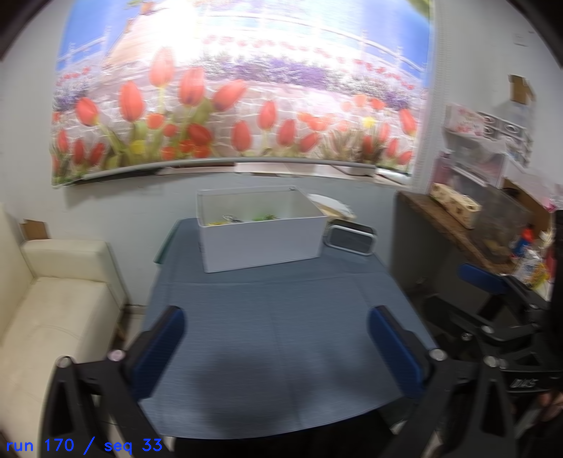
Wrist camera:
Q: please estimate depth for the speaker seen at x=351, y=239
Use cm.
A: 58.8
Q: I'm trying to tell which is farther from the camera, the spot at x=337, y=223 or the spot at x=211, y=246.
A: spot at x=337, y=223
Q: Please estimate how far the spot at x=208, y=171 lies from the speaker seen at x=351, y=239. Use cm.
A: 50.3
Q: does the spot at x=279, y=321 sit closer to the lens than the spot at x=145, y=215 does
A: yep
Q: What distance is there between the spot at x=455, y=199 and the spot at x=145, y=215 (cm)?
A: 118.5
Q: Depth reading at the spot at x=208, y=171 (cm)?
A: 70.1
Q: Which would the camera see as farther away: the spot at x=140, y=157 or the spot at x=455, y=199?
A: spot at x=455, y=199
